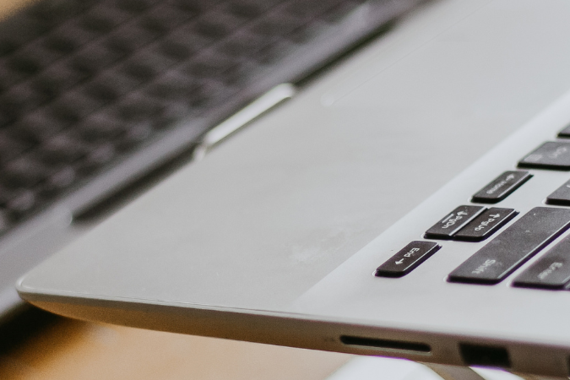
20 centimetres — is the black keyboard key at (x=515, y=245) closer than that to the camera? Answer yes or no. No
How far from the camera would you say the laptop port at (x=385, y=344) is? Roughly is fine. ~35 centimetres
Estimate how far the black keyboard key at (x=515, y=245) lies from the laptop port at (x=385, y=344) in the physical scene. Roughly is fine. ~4 centimetres
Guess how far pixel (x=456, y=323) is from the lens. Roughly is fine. ~34 centimetres
